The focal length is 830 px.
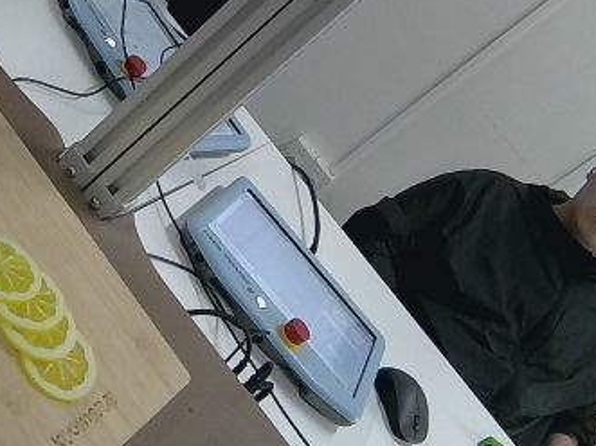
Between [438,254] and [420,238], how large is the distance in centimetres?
4.5

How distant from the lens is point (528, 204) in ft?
5.330

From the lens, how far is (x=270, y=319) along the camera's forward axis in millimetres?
945

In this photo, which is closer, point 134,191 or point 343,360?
point 134,191

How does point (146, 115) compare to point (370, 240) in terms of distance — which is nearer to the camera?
point (146, 115)

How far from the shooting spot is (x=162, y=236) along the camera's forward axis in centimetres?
93.0

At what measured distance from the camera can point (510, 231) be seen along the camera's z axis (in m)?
1.592

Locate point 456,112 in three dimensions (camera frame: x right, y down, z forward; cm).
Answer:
(46.0, -32.5, 247.7)

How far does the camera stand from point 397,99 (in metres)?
2.511

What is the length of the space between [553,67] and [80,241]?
2.023 meters

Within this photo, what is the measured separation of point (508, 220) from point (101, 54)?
882mm

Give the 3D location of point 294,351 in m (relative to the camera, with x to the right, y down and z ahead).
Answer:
(-0.005, 0.141, 0.936)

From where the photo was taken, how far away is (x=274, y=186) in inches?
49.78

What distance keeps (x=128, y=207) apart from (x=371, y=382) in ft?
1.595

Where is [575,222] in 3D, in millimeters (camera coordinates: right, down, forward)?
(506, -4, 1600)

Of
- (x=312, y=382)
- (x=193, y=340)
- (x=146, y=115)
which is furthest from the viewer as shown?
(x=312, y=382)

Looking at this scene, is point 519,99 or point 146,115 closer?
point 146,115

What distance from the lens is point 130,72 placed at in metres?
1.010

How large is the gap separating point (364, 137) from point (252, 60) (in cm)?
200.0

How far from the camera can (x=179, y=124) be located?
61.8 cm

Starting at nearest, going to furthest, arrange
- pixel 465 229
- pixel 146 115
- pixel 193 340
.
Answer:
pixel 146 115
pixel 193 340
pixel 465 229

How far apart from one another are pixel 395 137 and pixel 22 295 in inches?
83.24

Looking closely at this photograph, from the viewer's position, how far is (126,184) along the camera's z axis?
64.5 cm
